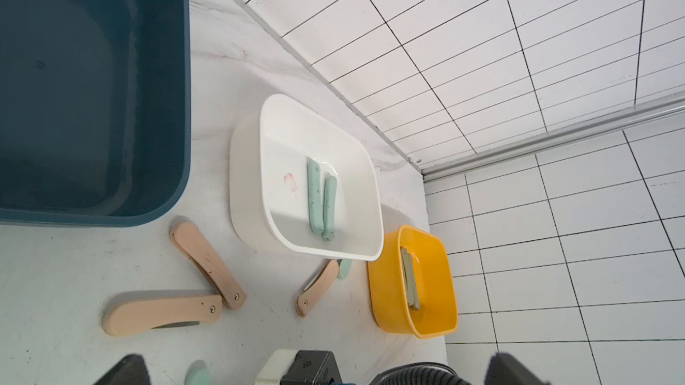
- Camera view: the white rectangular plastic storage box at pixel column 287, row 135 left or right of the gripper?
A. left
B. right
- A. left
- how far forward along the gripper's axis is the white rectangular plastic storage box at pixel column 287, row 135 relative to the finger tips
A. 0.080 m
B. 0.369 m
C. 0.172 m
D. 0.037 m
- B. 0.369 m
